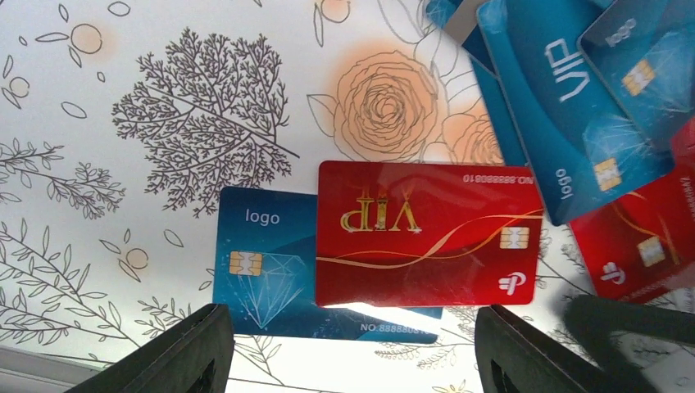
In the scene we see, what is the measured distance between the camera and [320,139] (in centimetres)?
12.2

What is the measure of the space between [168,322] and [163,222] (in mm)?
37

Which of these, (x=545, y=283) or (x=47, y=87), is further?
(x=545, y=283)

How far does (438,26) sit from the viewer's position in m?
0.12

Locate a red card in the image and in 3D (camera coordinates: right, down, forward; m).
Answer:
[429,233], at (0.029, 0.014, 0.131)

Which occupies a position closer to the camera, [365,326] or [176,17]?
[176,17]

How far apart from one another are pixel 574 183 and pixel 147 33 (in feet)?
0.52

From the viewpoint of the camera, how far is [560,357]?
6.3cm

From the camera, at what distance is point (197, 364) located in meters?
0.07

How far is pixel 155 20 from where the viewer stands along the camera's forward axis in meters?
0.11

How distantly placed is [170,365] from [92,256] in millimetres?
78

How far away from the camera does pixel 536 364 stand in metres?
0.06

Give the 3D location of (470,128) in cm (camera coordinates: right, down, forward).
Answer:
(4.4, -2.4, 12.7)

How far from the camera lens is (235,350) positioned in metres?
0.13

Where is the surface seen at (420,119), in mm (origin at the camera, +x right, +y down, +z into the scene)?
(25, -27, 125)

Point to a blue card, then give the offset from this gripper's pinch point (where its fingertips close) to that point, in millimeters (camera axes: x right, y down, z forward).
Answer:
(263,265), offset (-32, -9, 31)

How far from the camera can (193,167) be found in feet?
0.39
